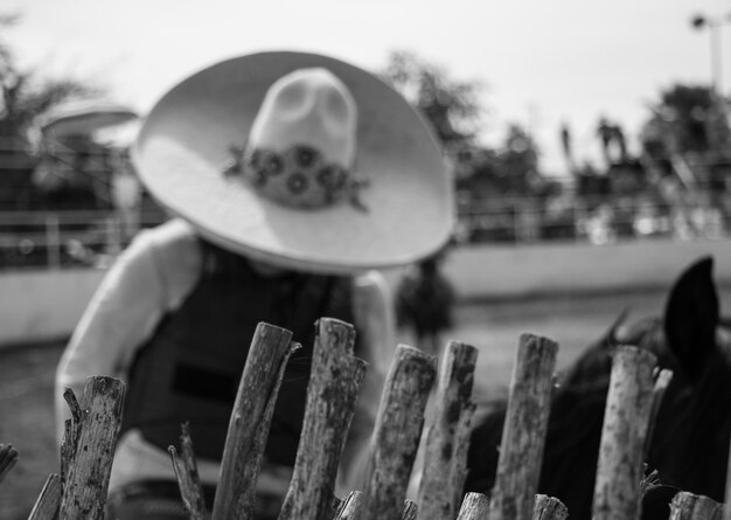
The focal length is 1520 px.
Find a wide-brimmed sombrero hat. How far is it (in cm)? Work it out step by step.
Position in the image: (299, 164)
Opposite edges: (145, 124), (451, 203)
Size in the image = sqrt((451 - 145)^2 + (203 - 124)^2) = 316 px
Physical size ≈ 55.0 cm
Distance = focal length * physical size / size in the image = 1520 * 55.0 / 316 = 264.6 cm
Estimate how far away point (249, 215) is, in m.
2.536
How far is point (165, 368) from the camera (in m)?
2.459
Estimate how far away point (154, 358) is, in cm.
247.1
